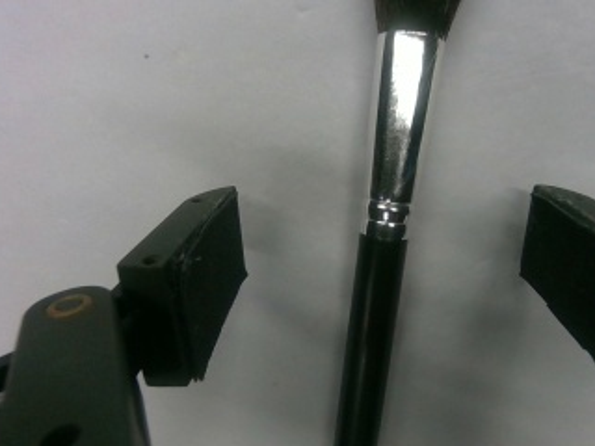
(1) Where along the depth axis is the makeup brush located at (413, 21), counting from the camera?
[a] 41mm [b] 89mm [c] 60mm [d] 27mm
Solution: b
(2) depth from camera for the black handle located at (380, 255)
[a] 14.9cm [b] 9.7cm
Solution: b
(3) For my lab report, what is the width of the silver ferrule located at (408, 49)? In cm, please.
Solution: 1.3cm.
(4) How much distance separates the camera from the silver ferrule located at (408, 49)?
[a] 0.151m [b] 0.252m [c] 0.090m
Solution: c
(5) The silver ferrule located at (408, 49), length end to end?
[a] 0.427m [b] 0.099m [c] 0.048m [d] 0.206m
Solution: c
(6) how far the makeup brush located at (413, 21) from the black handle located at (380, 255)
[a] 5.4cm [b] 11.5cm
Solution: a
